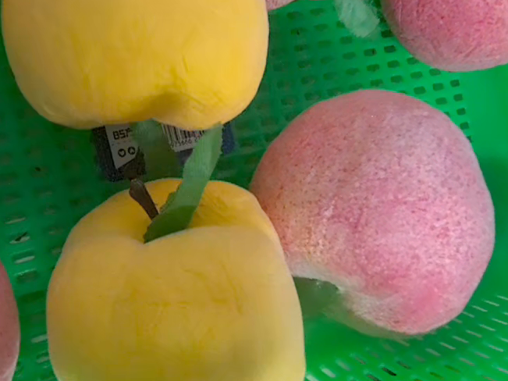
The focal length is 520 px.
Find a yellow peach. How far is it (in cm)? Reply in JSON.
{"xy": [173, 324], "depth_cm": 11.4}
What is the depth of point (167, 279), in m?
0.117
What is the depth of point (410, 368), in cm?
19.5
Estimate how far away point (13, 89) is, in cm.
18.2
